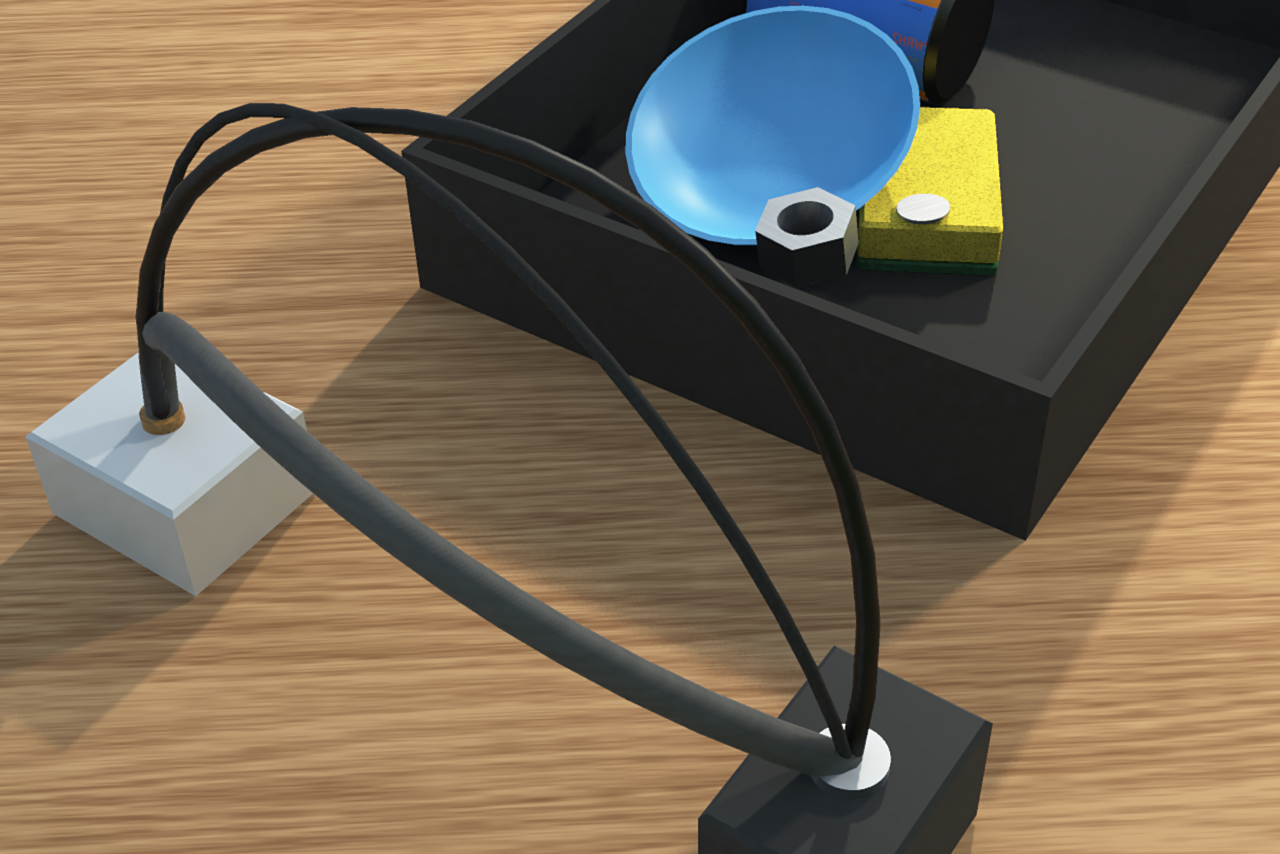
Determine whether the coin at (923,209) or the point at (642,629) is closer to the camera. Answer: The point at (642,629)
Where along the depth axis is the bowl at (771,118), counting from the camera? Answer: ~0.861 m
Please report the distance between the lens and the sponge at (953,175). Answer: ~0.826 m
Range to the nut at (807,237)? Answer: ~0.756 m
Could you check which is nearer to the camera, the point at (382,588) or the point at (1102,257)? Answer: The point at (382,588)
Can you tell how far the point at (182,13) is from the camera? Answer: ~1.009 m
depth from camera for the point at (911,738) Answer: ~0.565 m
